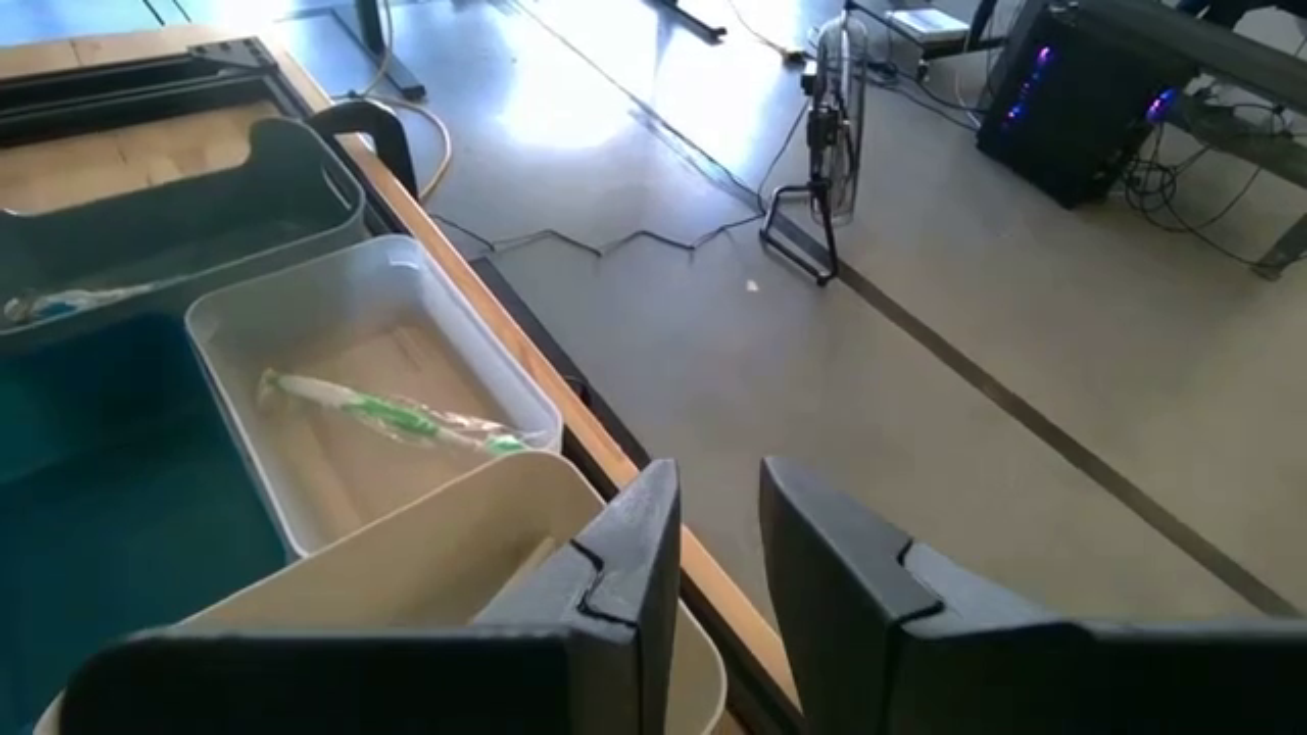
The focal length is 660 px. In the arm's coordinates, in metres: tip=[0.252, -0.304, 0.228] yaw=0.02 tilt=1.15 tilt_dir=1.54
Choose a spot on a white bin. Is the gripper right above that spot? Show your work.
White bin: pixel (360, 319)
Going straight down, the gripper lands: below the picture
Offset right in the picture ≈ -0.183 m
Offset up in the picture ≈ 0.251 m
Picture right, in the arm's axes = (cos(yaw), sin(yaw)) = (cos(0.02), sin(0.02)) = (1.000, 0.020)
Picture up, in the arm's axes = (-sin(yaw), cos(yaw)) = (-0.020, 1.000)
Move = offset right × picture right + offset up × picture up = -0.183 × (1.000, 0.020) + 0.251 × (-0.020, 1.000) = (-0.188, 0.247) m
Goal = tip + move = (0.252, -0.304) + (-0.188, 0.247) = (0.064, -0.057) m
Length of the move = √((-0.188)² + 0.247²) = 0.310 m
Lined up (within 0.02 m)? 0.310 ≥ 0.02, so no
